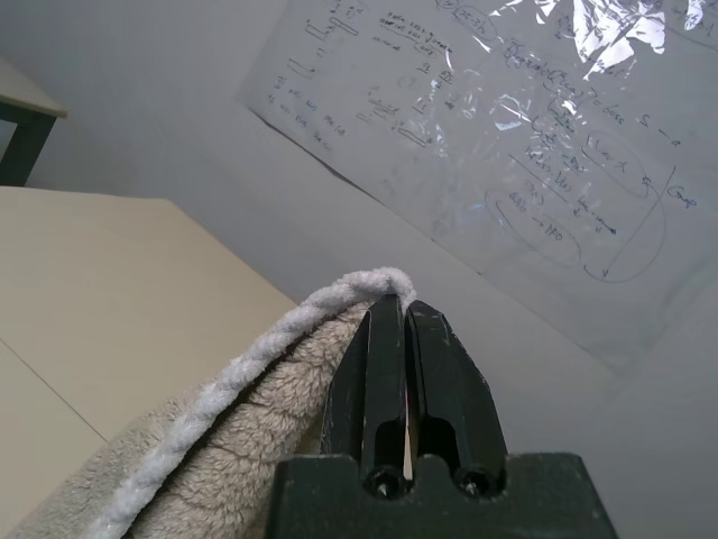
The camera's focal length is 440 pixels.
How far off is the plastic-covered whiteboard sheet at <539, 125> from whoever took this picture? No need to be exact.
44 inches
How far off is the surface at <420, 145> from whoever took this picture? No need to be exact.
47 inches
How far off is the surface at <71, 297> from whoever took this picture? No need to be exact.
23 inches
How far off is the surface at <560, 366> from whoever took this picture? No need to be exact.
45 inches
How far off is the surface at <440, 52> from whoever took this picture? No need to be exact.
46 inches
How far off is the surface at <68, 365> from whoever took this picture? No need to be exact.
19 inches
